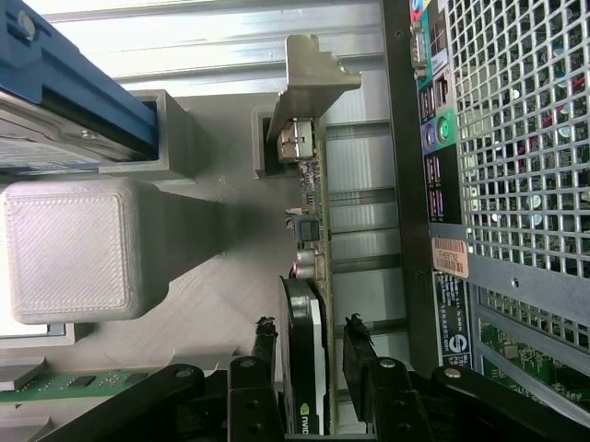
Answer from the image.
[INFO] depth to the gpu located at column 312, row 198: 14 centimetres
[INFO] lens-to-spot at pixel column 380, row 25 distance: 21 centimetres
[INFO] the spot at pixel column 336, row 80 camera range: 9 centimetres
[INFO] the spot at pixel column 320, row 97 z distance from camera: 10 centimetres
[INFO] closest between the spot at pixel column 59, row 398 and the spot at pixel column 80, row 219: the spot at pixel column 80, row 219
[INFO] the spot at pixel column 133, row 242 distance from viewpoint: 7 centimetres
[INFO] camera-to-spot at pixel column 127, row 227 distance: 7 centimetres
